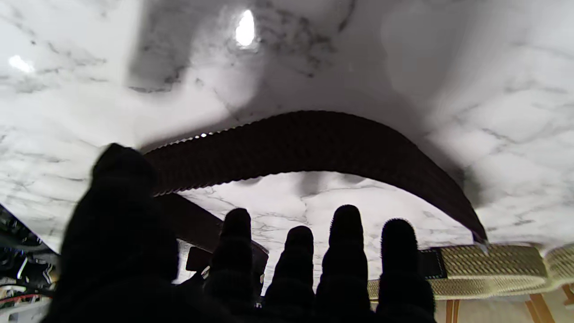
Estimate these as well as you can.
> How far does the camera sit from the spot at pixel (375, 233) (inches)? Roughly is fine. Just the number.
10
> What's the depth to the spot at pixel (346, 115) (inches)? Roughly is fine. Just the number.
4
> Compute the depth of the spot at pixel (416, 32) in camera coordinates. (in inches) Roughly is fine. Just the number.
3
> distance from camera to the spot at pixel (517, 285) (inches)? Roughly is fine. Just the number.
11
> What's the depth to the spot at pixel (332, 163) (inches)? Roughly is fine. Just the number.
4
